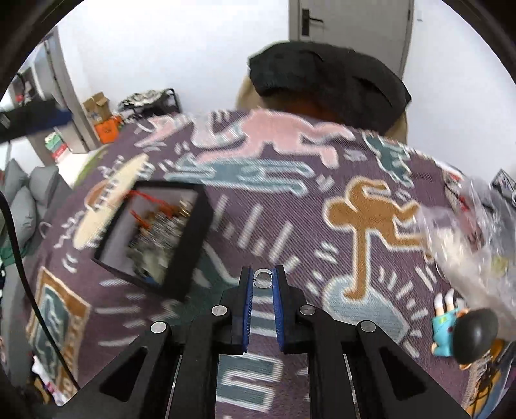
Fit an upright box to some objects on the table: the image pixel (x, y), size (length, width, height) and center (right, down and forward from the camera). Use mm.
- black open box: [111, 253]; [120, 115, 59]; [-117, 28, 200] mm

